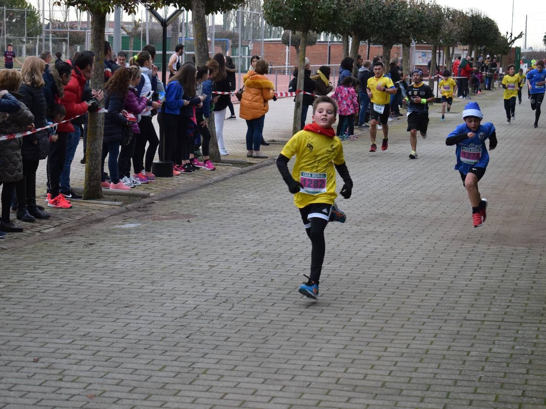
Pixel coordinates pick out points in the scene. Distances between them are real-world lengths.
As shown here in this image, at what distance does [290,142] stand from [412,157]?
34.7ft

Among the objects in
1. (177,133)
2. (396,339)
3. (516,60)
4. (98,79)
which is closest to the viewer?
(396,339)

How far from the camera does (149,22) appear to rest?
32.8 metres

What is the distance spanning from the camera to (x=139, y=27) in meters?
40.2

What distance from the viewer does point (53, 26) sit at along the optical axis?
3997cm

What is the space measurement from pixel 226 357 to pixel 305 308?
54.4 inches

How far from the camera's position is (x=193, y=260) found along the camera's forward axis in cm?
856

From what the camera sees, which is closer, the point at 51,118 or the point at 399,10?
the point at 51,118

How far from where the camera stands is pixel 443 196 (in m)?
12.9

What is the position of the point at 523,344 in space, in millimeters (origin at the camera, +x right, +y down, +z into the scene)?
(1754, 980, 5973)

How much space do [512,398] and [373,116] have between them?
1397 centimetres

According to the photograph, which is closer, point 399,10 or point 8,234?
point 8,234

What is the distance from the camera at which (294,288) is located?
24.8 feet

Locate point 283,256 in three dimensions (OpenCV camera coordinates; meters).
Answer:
(0.11, 0.53, 8.83)

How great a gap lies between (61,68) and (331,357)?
628cm

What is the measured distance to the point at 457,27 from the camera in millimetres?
49250

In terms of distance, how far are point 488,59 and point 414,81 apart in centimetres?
5221

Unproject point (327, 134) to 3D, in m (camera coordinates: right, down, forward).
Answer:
(0.47, -0.61, 7.37)

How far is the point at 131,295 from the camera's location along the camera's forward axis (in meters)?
7.24

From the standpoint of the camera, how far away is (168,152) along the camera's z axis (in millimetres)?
14195

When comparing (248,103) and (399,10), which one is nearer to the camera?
(248,103)

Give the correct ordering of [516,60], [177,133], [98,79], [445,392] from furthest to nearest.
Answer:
[516,60]
[177,133]
[98,79]
[445,392]

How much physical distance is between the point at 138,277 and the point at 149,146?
6.20 metres
